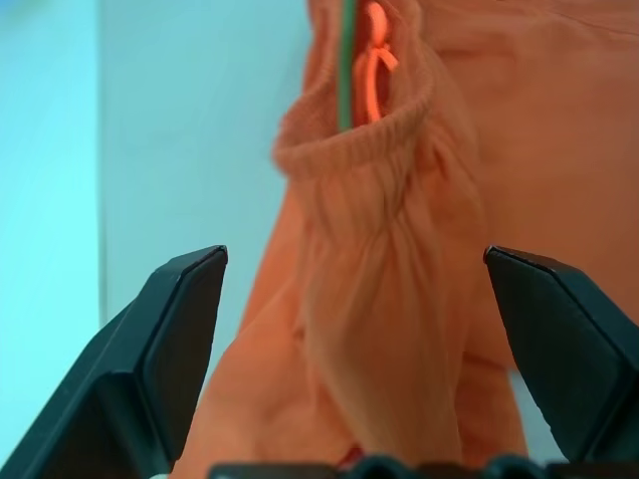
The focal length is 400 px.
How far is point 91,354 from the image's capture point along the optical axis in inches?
2.45

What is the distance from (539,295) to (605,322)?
1.6 cm

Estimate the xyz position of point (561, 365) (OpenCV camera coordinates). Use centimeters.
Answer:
(4.7, 2.4, 7.6)

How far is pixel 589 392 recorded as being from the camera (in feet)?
0.226

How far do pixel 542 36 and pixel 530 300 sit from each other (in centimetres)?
20.5

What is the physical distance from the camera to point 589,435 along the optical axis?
70 millimetres

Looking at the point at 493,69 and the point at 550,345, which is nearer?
the point at 550,345

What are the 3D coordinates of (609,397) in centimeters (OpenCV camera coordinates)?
(4.8, 2.6, 6.5)

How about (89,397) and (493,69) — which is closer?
(89,397)

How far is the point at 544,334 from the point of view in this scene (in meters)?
0.081

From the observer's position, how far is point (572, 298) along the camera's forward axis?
0.073 m

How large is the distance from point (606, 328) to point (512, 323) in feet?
0.093

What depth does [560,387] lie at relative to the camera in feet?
0.252

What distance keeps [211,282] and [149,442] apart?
0.117ft

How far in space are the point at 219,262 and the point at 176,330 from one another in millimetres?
30

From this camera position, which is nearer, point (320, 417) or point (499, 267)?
point (499, 267)

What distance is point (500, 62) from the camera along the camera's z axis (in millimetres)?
227

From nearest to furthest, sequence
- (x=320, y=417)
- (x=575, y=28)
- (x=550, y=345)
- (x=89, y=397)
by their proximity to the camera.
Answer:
(x=89, y=397), (x=550, y=345), (x=320, y=417), (x=575, y=28)

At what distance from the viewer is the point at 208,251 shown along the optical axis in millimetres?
95

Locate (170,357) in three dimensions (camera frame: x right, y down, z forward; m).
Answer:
(-0.026, 0.020, 0.068)

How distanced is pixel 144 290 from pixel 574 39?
258mm

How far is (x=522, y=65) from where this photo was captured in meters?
0.224

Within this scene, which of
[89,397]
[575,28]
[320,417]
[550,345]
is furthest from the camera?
[575,28]
